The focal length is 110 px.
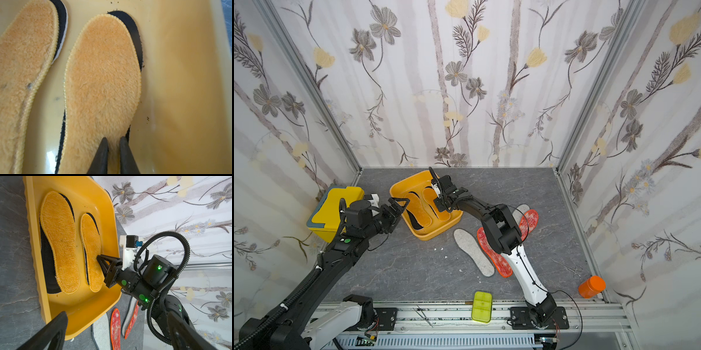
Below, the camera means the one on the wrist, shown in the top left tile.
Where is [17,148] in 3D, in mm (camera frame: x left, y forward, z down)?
(84, 89, 48)

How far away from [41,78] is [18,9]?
0.108 meters

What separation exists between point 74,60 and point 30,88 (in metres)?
0.047

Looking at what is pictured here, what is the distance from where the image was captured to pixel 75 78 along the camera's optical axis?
0.315 ft

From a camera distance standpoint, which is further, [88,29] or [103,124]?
[88,29]

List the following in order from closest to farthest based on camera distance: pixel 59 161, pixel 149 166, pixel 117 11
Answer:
pixel 59 161 < pixel 149 166 < pixel 117 11

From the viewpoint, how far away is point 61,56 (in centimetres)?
12.2

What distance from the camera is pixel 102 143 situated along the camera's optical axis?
0.086 meters

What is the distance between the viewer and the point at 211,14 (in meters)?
0.066

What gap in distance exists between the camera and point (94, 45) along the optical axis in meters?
0.107

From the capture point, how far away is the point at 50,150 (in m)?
0.106

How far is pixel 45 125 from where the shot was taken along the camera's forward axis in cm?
11.0

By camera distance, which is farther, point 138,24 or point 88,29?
point 138,24

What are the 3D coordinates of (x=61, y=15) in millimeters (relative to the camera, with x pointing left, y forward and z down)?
(64, 120, -78)

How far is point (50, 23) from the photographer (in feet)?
0.372

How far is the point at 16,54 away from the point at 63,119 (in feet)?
0.265

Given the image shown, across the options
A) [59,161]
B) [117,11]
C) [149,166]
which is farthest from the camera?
[117,11]

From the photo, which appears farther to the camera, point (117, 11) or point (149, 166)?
point (117, 11)

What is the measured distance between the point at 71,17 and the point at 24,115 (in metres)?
0.116

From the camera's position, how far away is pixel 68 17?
0.127 meters

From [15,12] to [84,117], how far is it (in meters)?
0.161

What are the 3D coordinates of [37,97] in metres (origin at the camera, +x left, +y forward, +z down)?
(0.084, 0.111, 0.010)
